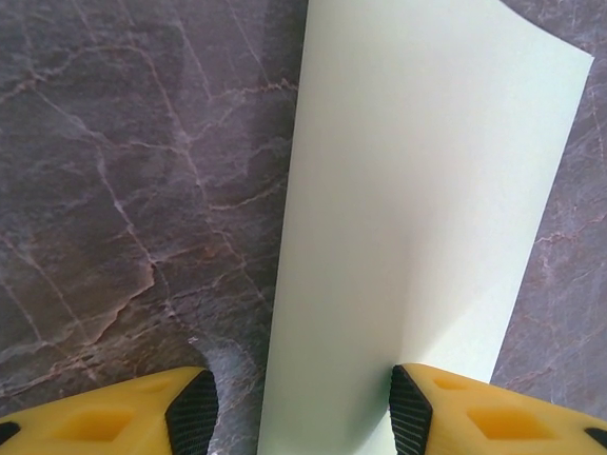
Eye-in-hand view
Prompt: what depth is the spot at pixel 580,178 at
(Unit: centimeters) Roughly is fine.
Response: Approx. 13 centimeters

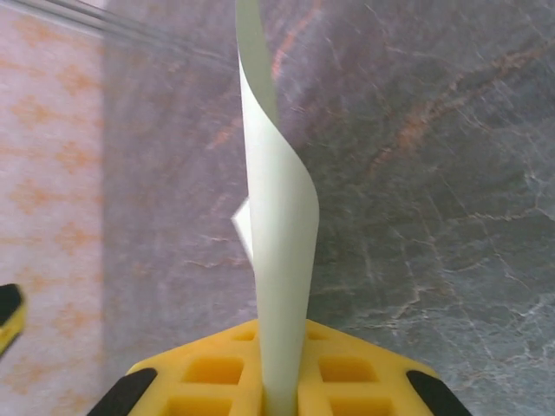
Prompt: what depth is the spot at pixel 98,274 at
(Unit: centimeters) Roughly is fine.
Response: Approx. 61 centimeters

